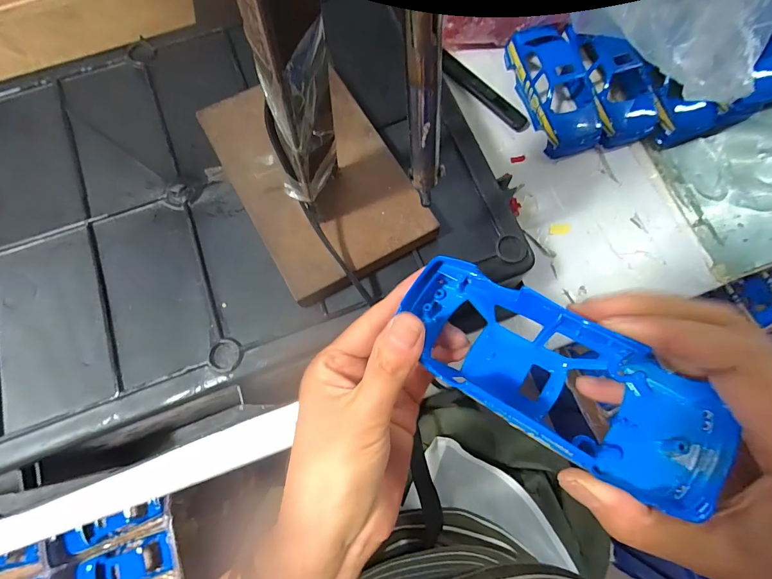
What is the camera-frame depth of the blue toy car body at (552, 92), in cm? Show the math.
Edge pixels: (532, 27), (575, 154)
Physical size across the line of sight ~ 12.8 cm
Size in pixels = sqrt((575 - 532)**2 + (154 - 27)**2) = 134 px
Focal length ~ 380 px
Depth = focal length * physical size / size in pixels = 380 * 12.8 / 134 = 36.3 cm
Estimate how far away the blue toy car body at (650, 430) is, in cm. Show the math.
Edge pixels: (409, 288), (729, 475)
Physical size across the line of sight ~ 16.5 cm
Size in pixels = sqrt((729 - 409)**2 + (475 - 288)**2) = 371 px
Depth = focal length * physical size / size in pixels = 380 * 16.5 / 371 = 16.9 cm
